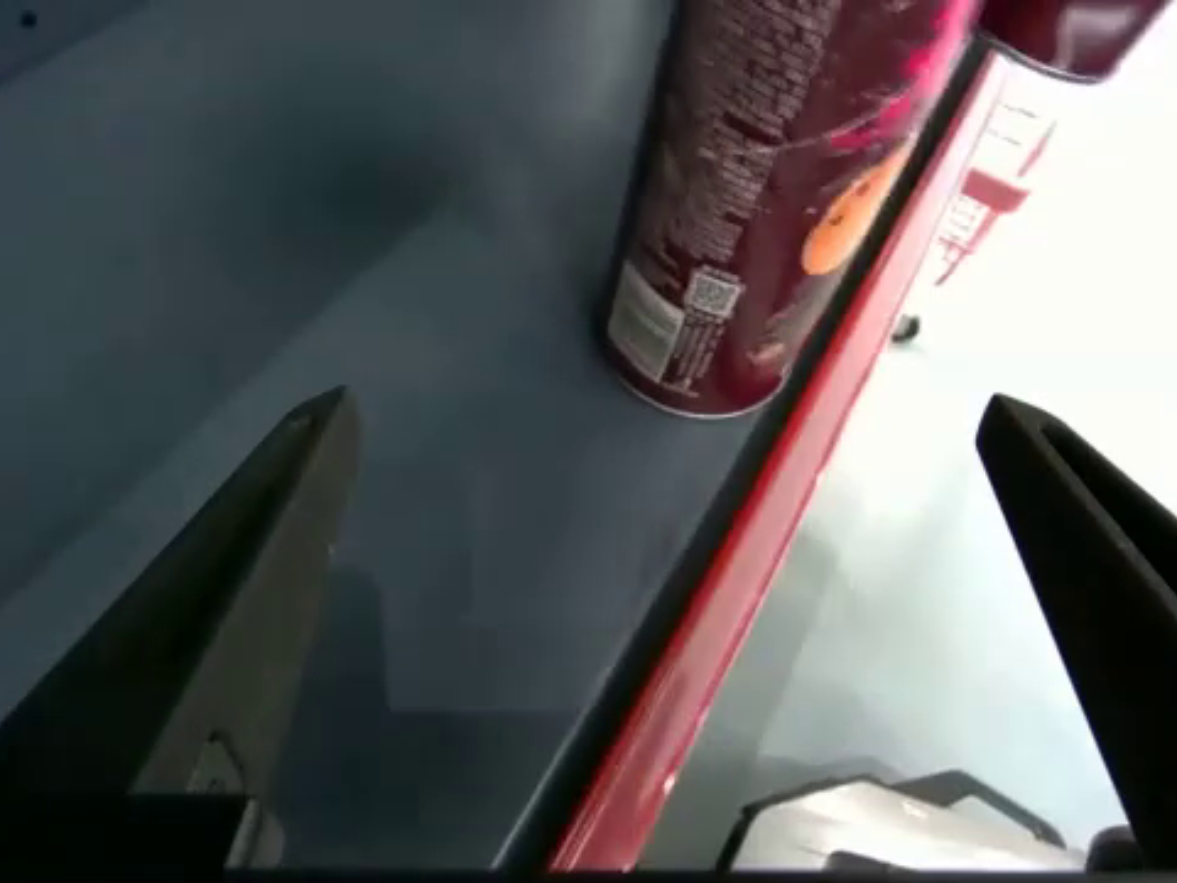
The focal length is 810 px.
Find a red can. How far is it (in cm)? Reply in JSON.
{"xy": [807, 82], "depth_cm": 15.7}
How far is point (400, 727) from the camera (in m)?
0.196
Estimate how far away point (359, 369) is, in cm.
24.7
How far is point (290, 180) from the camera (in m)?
0.284
